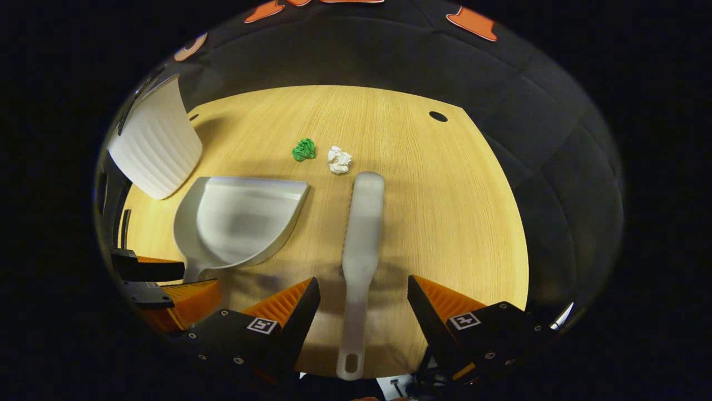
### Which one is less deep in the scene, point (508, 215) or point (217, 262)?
point (217, 262)

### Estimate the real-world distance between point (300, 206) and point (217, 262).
approximately 0.149 m

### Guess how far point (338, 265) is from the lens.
approximately 0.197 m

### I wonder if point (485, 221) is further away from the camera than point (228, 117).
no

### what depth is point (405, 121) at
approximately 0.357 m

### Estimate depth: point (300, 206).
approximately 0.226 m

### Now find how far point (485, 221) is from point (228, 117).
approximately 0.694 m

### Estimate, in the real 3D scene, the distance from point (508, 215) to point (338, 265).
approximately 0.317 m

